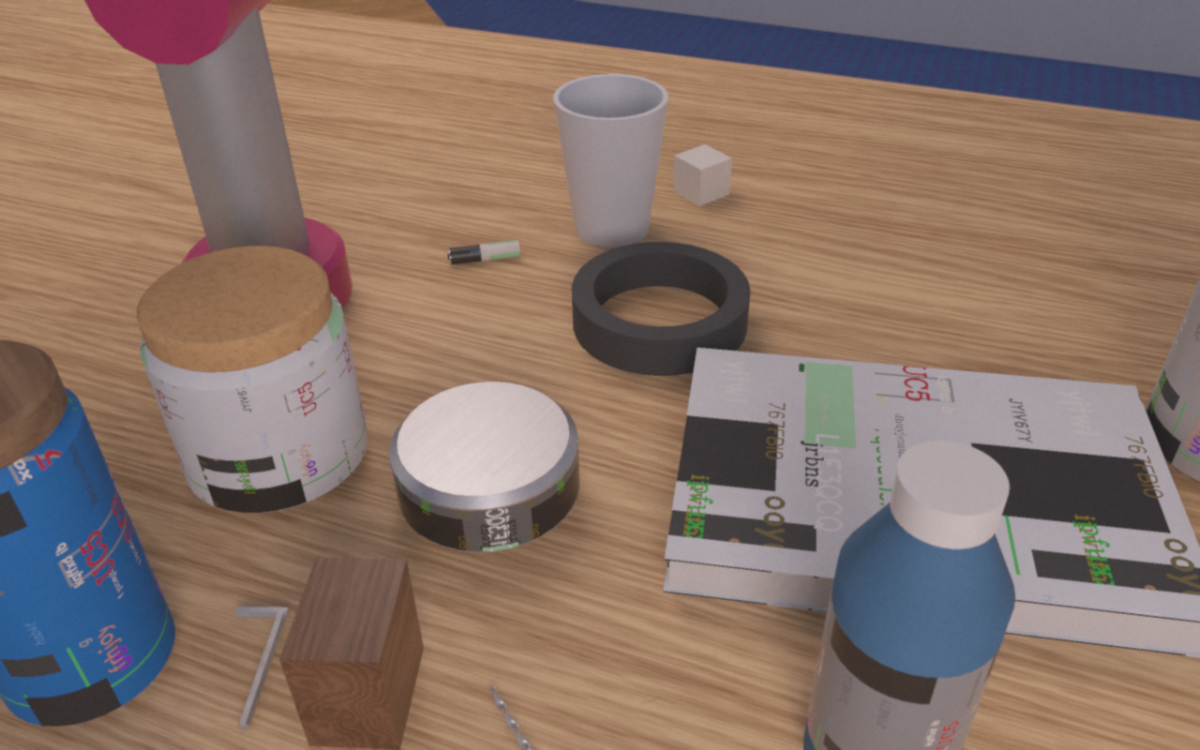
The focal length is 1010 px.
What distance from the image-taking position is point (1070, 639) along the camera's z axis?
15.87 inches

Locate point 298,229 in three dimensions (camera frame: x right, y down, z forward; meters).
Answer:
(-0.170, -0.082, 0.568)

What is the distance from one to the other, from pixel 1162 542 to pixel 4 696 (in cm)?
45.4

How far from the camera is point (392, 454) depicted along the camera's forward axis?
449mm

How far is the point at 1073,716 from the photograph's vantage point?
37.7cm

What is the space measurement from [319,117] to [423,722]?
1.889ft

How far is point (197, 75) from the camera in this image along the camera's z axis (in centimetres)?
49.2

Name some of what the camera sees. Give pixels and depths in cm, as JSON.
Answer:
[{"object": "bottle", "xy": [916, 609], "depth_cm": 28.6}]

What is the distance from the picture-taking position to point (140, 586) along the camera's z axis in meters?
0.373

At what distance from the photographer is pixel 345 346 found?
1.494ft

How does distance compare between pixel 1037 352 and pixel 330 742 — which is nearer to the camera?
pixel 330 742

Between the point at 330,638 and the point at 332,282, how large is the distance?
27.7 centimetres

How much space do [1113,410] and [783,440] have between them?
161 mm

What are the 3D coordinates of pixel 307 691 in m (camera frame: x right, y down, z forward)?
(-0.101, 0.110, 0.351)

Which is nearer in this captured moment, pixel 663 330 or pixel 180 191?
pixel 663 330

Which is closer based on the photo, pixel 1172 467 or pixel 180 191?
pixel 1172 467

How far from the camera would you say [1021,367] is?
544mm

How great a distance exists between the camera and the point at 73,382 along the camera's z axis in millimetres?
547
